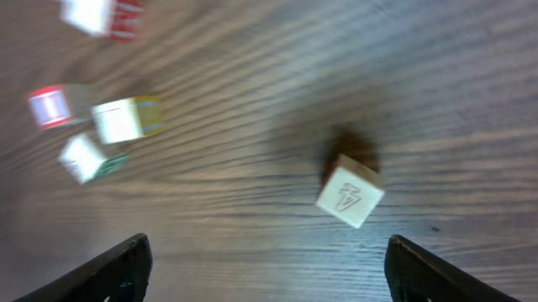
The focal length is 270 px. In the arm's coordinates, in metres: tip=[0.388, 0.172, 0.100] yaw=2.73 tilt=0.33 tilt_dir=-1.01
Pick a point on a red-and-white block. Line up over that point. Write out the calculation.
Red-and-white block: at (60, 103)
Where the gripper would land: (307, 164)
Error right in the image ≈ -0.187 m
Error up in the image ≈ 0.041 m
Image right, in the arm's axes = (cos(yaw), sin(yaw)) = (cos(2.73), sin(2.73)) = (-0.916, 0.400)
Image up, in the arm's axes = (-sin(yaw), cos(yaw)) = (-0.400, -0.916)
Move = error right · image right + error up · image up = -0.187 · (-0.916, 0.400) + 0.041 · (-0.400, -0.916) = (0.155, -0.112) m
Target = tip + move = (0.388, 0.172) + (0.155, -0.112) = (0.543, 0.060) m
Distance to move = √(0.155² + (-0.112)²) = 0.191 m
Lined up before moving (within 0.02 m)? 0.191 ≥ 0.02, so no
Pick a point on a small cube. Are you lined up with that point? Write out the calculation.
Small cube: at (351, 193)
Where the gripper would land: (307, 164)
Error right in the image ≈ 0.030 m
Error up in the image ≈ -0.006 m
Image right, in the arm's axes = (cos(yaw), sin(yaw)) = (cos(2.73), sin(2.73)) = (-0.916, 0.400)
Image up, in the arm's axes = (-sin(yaw), cos(yaw)) = (-0.400, -0.916)
Move = error right · image right + error up · image up = 0.030 · (-0.916, 0.400) + (-0.006) · (-0.400, -0.916) = (-0.025, 0.017) m
Target = tip + move = (0.388, 0.172) + (-0.025, 0.017) = (0.363, 0.189) m
Distance to move = √((-0.025)² + 0.017²) = 0.030 m
Lined up (within 0.02 m)? 0.030 ≥ 0.02, so no
